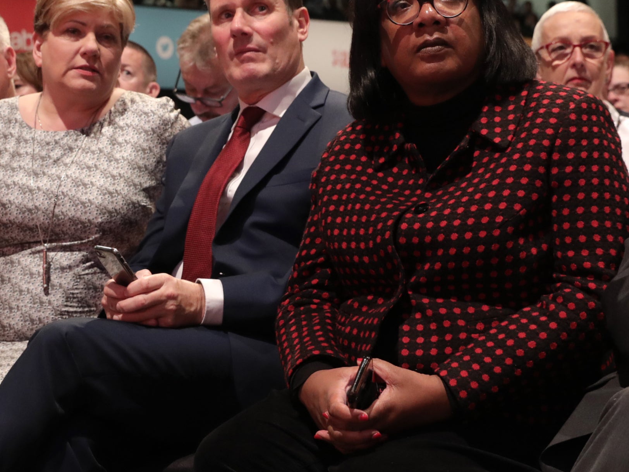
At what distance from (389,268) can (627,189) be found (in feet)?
1.41

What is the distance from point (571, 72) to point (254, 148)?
3.21 feet

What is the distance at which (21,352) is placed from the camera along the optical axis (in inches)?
102

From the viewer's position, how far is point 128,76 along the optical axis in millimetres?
4455

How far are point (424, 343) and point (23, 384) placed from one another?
0.75 m

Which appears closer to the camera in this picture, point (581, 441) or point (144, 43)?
point (581, 441)

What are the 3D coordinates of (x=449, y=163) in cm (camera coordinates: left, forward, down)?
(-24, 208, -13)

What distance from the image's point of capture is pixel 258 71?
2.60 metres

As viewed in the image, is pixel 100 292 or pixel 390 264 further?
pixel 100 292

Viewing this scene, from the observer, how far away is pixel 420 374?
1903 mm

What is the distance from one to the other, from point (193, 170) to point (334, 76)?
30.3 ft

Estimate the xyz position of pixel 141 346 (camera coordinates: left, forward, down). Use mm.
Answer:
(323, 2177, 206)

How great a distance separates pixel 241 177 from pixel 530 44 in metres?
0.87

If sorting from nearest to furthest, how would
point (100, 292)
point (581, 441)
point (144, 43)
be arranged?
1. point (581, 441)
2. point (100, 292)
3. point (144, 43)

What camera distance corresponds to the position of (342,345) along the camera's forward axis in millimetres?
2103

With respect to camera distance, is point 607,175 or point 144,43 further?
point 144,43

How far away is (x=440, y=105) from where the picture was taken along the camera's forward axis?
7.07 feet

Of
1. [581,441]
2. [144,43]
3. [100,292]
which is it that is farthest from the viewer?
[144,43]

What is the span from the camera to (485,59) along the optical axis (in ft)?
7.07

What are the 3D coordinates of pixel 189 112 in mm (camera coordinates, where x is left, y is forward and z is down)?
(450, 4242, -439)

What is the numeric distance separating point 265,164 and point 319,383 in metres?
0.68

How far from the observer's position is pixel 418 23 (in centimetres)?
211

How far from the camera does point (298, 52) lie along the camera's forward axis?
8.65 feet
